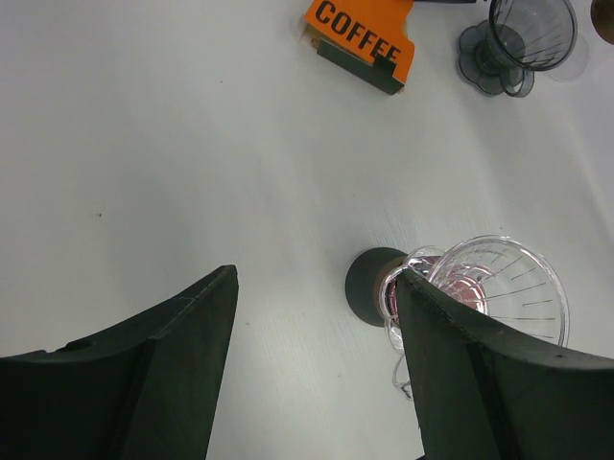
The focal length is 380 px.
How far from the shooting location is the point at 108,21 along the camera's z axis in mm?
400

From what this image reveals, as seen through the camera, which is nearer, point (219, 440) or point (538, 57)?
point (219, 440)

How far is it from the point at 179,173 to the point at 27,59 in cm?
19.2

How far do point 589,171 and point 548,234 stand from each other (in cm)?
10.8

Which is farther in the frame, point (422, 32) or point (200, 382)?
point (422, 32)

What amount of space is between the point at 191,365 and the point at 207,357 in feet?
0.05

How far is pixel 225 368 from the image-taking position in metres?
0.40

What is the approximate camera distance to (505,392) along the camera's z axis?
6.3cm

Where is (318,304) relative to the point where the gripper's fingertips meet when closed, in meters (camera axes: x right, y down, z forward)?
(0.006, 0.063, 0.271)

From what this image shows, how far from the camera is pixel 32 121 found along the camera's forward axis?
0.38m

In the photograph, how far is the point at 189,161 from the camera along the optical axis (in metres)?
0.41

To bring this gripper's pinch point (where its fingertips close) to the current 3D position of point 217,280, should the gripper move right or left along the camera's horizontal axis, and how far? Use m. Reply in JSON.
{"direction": "left", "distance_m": 0.033}

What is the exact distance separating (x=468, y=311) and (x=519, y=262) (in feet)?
0.60

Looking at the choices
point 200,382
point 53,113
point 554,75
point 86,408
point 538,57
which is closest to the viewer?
point 86,408

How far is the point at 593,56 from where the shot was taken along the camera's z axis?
1.655ft

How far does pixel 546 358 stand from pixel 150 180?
40.3 cm

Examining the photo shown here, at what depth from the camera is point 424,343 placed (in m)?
0.11

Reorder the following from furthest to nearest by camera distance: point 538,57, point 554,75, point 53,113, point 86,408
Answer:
point 554,75, point 538,57, point 53,113, point 86,408

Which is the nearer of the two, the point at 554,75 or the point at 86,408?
the point at 86,408

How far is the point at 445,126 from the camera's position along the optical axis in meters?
0.46

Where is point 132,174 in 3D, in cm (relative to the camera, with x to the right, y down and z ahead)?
(-19.0, -5.9, 39.5)

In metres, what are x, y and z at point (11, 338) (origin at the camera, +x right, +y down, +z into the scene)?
(-0.296, 0.107, 0.366)

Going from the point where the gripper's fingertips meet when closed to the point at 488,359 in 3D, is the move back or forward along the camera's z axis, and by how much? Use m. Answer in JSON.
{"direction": "back", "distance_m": 0.081}

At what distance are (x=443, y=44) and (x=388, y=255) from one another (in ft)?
0.91

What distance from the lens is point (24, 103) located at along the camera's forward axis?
38.1cm

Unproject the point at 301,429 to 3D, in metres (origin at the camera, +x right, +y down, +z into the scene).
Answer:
(-0.011, 0.219, 0.409)

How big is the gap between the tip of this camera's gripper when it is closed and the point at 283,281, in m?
0.27
